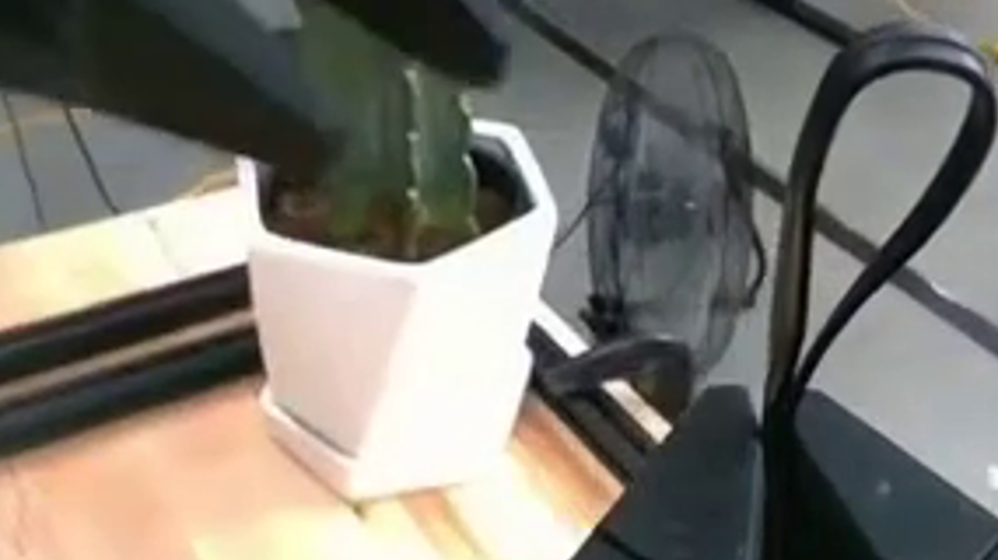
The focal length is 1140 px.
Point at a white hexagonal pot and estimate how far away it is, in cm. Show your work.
Pixel: (390, 337)
Endpoints: (256, 326), (538, 298)
Span in pixels = √((538 - 256)² + (326 - 298)²) = 283 px
Actual span ≈ 12.3 cm
Distance = focal length · actual span / span in pixels = 1140 · 12.3 / 283 = 49.5 cm
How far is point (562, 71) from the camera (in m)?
2.898
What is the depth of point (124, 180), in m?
2.310
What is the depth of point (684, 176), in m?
1.778
